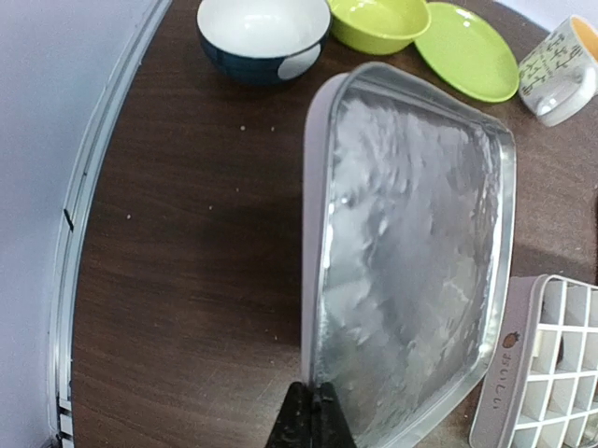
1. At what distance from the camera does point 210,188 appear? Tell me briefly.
Point 210,188 sits about 24.8 centimeters away.
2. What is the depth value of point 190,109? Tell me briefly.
25.7 centimeters from the camera.
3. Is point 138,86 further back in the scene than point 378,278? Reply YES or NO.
YES
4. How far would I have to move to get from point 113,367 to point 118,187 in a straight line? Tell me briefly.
They're about 15.5 centimeters apart.
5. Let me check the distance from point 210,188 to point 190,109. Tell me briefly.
Around 8.0 centimeters, point to point.
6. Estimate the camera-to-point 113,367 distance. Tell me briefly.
The depth is 21.5 centimeters.
